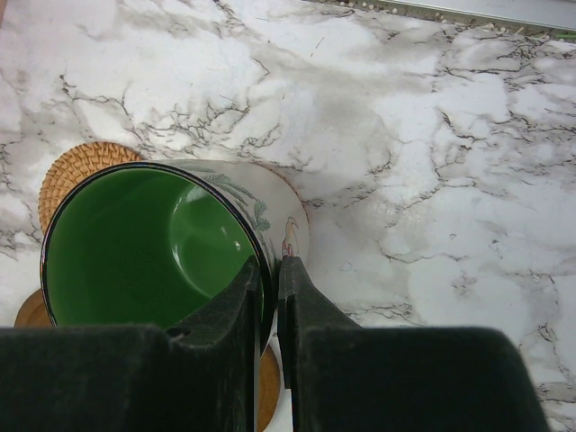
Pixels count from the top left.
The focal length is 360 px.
So how far is point (509,220) from point (103,170)?
(1) 329 mm
(2) 233 mm
(3) 117 mm
(4) 165 mm
2
Tell me how far into the scene point (20,49) sits, measured from the camera.
(1) 69 mm
(2) 135 mm
(3) 525 mm
(4) 267 mm
4
Please give distance of point (61,238) from point (333,289).
(1) 99 mm
(2) 35 mm
(3) 167 mm
(4) 58 mm
3
Point (61,238) vs point (544,219), which is nearer the lens?
(1) point (61,238)
(2) point (544,219)
1
Along the viewing direction, how far away is point (446,219)?
(1) 58 mm
(2) 232 mm
(3) 116 mm
2
camera to point (509,220) distance pls
(1) 393 mm
(2) 129 mm
(3) 74 mm
(4) 226 mm
4
